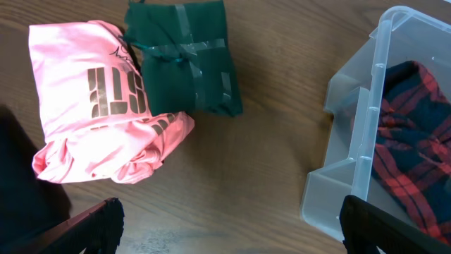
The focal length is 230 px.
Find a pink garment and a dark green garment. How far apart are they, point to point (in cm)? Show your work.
Pink garment: at (108, 141), depth ≈ 26.2 cm
Dark green garment: at (188, 73), depth ≈ 28.7 cm
Gap in the image plane ≈ 12.1 cm
Depth gap = 28.7 - 26.2 = 2.5 cm
Total distance = √(gap in the image plane² + depth gap²) = √(12.1² + 2.5²) = 12.4 cm
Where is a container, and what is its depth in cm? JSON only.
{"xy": [411, 36], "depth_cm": 27.4}
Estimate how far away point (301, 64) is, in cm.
37.6
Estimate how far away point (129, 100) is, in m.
0.279
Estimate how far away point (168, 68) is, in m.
0.282
